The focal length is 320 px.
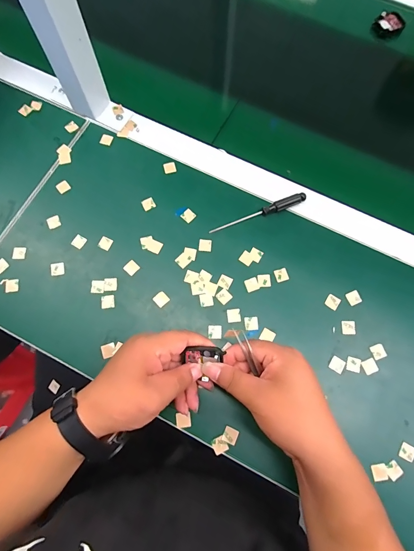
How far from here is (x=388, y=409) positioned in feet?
1.150

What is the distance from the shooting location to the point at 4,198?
424 millimetres

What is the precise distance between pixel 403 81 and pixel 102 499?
48.57 inches

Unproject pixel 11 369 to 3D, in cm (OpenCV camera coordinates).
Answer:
(-54.7, 26.3, 88.5)

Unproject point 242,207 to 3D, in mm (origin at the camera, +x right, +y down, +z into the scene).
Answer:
(46, -90, 415)

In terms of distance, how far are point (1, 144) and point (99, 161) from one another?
0.481ft

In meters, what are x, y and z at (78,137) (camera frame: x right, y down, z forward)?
(-0.184, -0.198, 0.451)

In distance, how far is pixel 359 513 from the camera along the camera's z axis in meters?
0.249

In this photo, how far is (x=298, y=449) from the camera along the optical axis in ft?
0.879

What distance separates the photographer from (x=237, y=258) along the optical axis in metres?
0.401

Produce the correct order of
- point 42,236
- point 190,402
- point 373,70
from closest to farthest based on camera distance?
point 190,402, point 42,236, point 373,70

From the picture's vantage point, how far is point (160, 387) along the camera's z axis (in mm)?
289

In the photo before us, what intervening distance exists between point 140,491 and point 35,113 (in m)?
0.509

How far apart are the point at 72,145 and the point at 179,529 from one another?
1.551 ft

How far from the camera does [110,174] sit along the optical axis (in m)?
0.438

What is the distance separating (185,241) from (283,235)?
0.127 meters

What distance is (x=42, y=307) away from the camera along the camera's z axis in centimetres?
38.3

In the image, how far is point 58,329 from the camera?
0.375 meters

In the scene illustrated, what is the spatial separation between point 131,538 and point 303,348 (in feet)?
0.803

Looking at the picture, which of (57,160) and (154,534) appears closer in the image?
(154,534)

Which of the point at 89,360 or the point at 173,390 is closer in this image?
the point at 173,390

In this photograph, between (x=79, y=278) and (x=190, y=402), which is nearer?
(x=190, y=402)

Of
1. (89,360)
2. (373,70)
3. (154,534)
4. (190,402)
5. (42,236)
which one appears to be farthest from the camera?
(373,70)
